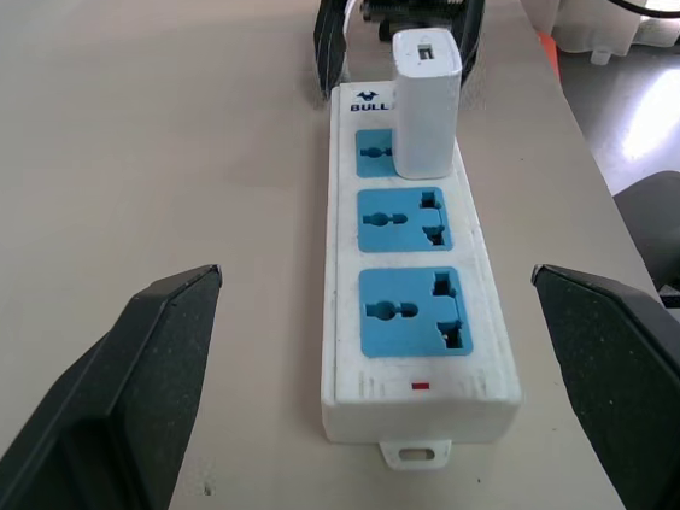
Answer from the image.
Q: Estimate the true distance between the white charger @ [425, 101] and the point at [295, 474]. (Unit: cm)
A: approx. 13.0 centimetres
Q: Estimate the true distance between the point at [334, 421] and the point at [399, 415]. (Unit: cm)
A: approx. 1.9 centimetres
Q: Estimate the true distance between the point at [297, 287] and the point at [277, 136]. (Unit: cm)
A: approx. 11.1 centimetres
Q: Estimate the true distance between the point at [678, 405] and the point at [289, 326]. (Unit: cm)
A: approx. 14.1 centimetres
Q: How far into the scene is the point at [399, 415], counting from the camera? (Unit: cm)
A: approx. 13.5 centimetres
